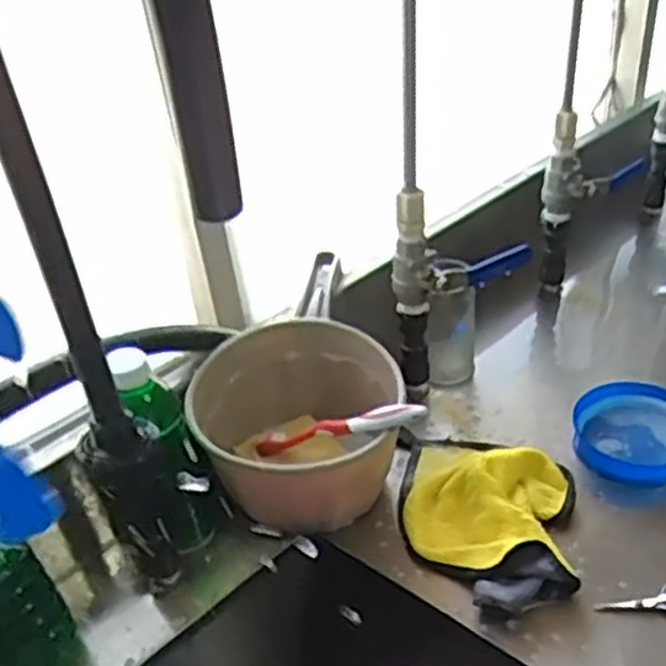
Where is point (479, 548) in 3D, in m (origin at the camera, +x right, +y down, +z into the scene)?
(0.116, 0.171, 0.646)

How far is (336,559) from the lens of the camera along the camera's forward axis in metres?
0.681

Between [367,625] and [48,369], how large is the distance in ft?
0.973

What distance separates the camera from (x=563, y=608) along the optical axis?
60.7 centimetres

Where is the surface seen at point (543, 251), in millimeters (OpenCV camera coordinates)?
(237, -87, 950)

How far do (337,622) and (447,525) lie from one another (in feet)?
0.396

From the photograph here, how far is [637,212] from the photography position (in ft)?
3.660

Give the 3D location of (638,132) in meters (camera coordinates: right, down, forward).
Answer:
(0.398, -0.253, 1.114)

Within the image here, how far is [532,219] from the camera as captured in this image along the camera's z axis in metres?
0.953

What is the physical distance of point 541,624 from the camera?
597mm

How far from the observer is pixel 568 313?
97.6cm

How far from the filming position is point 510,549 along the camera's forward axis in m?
0.627

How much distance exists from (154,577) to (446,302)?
36.6cm

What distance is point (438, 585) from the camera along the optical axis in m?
0.634

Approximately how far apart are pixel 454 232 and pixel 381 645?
1.450 ft

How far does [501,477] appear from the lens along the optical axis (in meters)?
0.686
